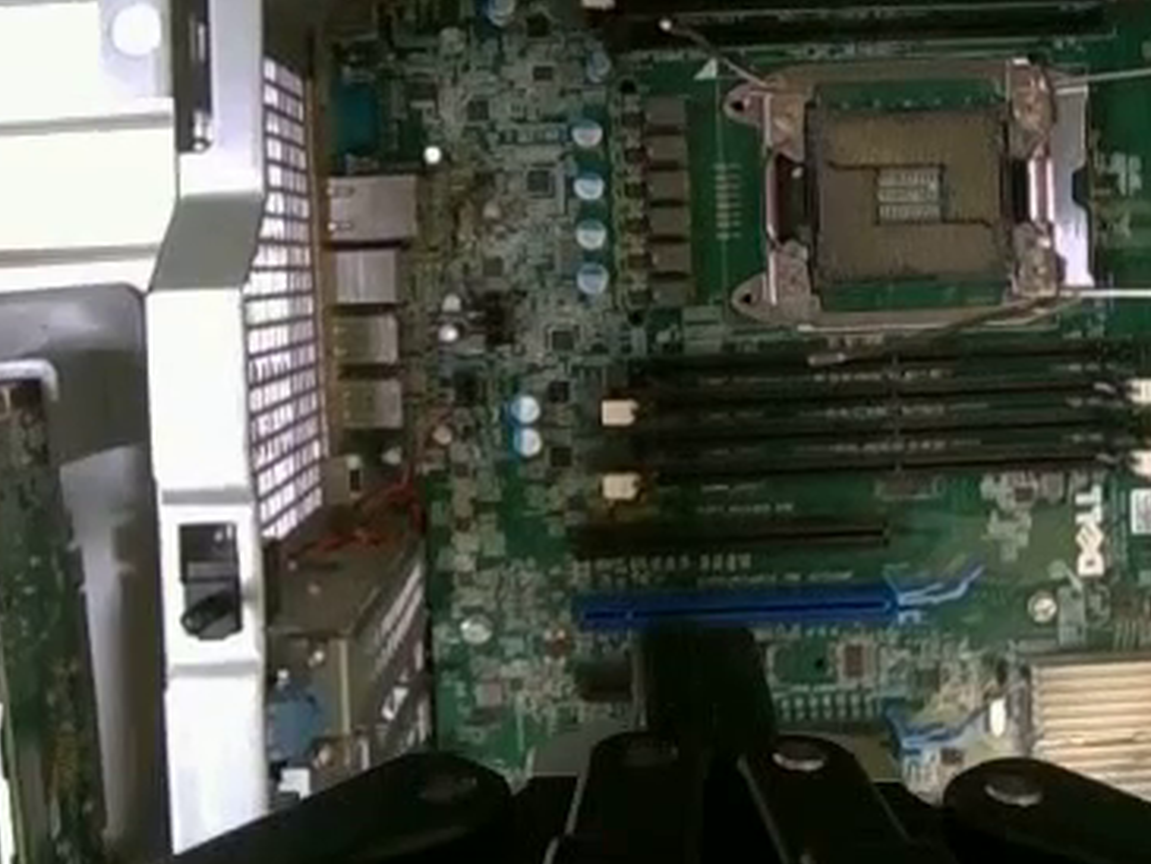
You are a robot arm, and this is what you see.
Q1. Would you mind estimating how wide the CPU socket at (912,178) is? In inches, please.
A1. I'd estimate 3.4 inches.

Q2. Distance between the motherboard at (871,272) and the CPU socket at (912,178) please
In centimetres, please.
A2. Close to 3.0 centimetres.

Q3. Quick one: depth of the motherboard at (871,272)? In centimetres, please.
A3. Around 35.5 centimetres.

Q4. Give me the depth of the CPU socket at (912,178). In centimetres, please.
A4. About 35.6 centimetres from the camera.

